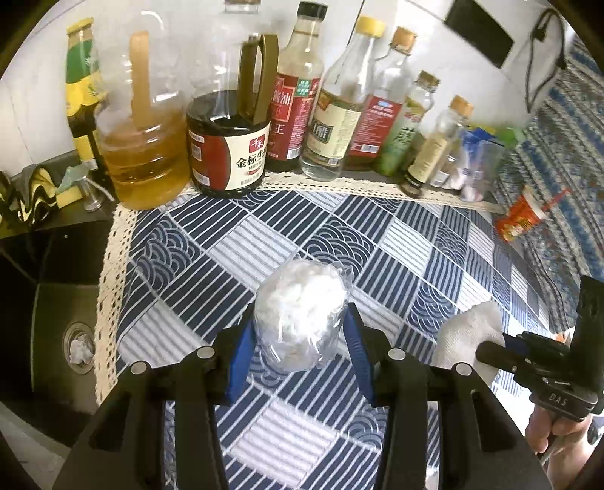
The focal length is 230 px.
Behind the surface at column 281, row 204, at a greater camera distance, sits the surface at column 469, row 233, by 73 mm.
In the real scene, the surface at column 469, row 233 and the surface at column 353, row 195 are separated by 258 mm, point to point.
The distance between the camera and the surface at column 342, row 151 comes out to 292 mm.
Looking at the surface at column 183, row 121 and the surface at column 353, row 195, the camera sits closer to the surface at column 183, row 121.
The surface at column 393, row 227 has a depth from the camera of 327 mm.
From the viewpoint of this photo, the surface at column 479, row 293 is 302 mm away.
